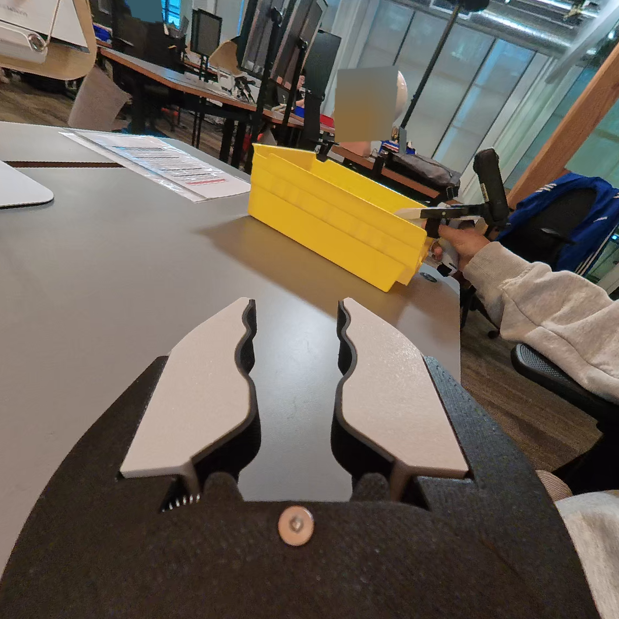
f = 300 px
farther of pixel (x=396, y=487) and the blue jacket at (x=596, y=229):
blue jacket at (x=596, y=229)
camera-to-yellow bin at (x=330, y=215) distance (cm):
43.6
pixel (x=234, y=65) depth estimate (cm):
234.6
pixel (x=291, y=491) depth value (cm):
17.1
